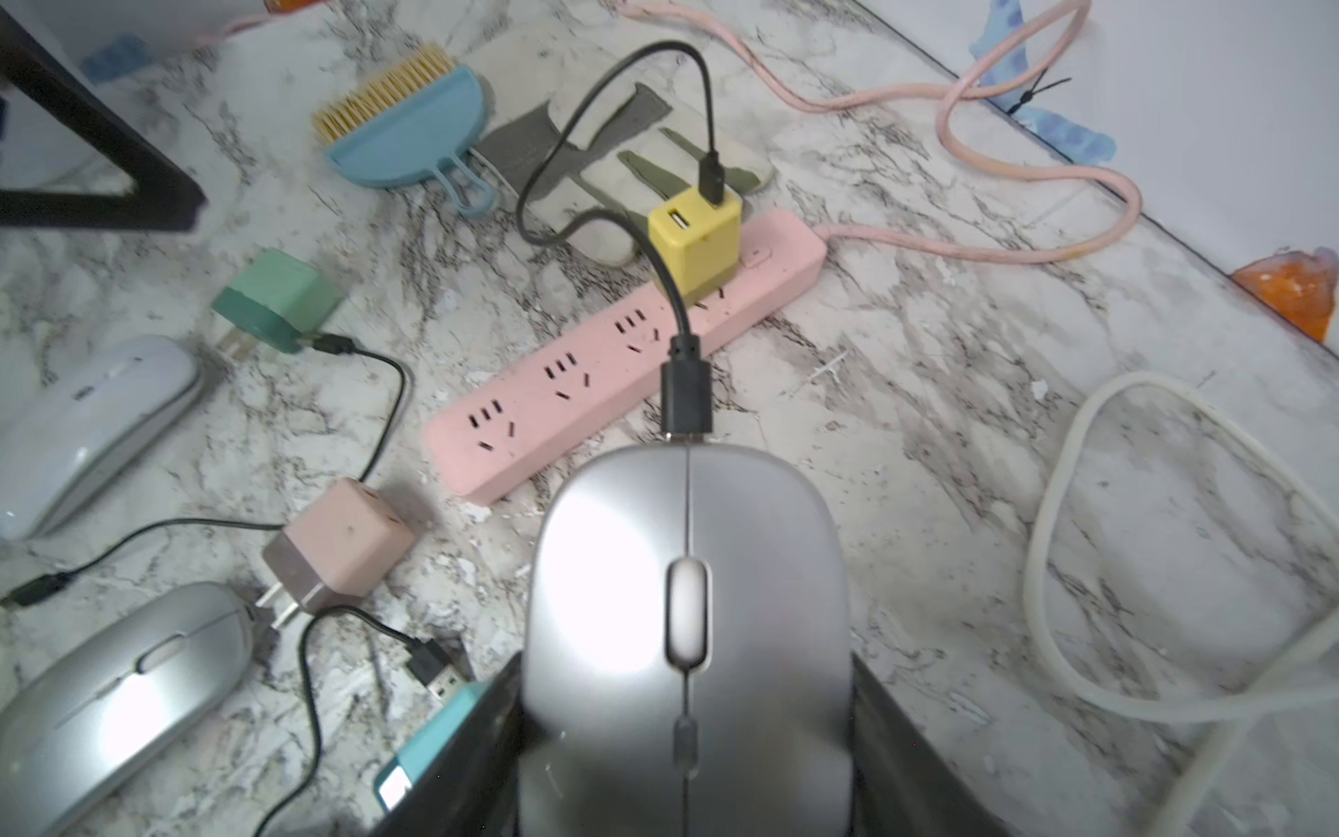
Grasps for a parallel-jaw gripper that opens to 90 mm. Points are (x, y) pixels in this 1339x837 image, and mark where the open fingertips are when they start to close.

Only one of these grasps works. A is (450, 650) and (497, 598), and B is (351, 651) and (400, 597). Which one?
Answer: B

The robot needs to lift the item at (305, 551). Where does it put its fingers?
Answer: [[373, 658], [387, 475]]

